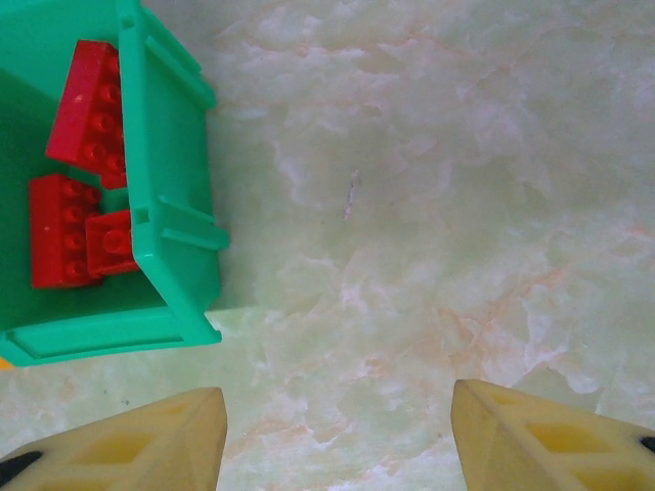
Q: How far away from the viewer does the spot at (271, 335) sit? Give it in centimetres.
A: Around 22.4 cm.
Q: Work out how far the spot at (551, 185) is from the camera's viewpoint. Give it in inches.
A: It's 8.0 in away.
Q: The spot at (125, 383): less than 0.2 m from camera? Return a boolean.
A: false
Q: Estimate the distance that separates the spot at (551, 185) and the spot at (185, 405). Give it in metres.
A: About 0.199 m.
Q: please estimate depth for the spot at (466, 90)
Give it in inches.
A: 8.6 in, roughly.
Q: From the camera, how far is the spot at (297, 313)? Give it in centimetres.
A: I'd say 22.3 cm.
